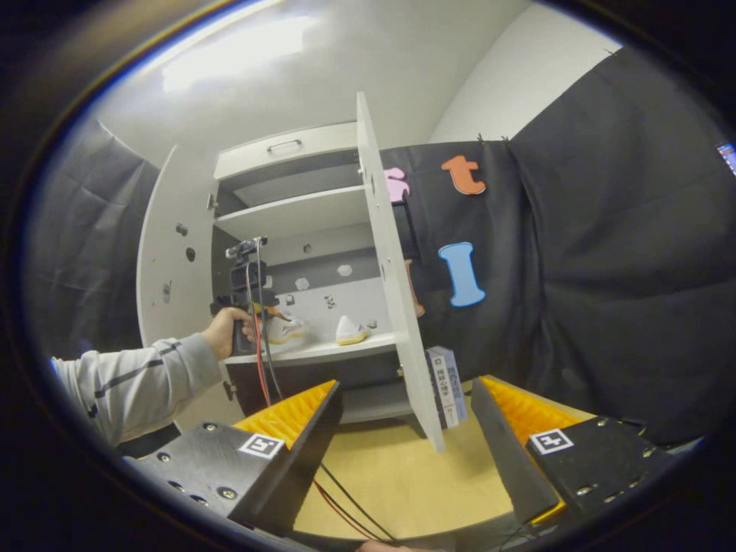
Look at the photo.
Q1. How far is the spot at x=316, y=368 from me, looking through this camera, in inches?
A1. 31.7 in.

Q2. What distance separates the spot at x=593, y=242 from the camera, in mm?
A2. 645 mm.

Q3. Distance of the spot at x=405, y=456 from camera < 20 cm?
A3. No.

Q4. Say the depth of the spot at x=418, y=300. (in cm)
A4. 102.3 cm.

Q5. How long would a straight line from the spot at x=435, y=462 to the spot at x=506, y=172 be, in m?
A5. 1.458 m.

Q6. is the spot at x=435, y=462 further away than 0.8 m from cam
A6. No.

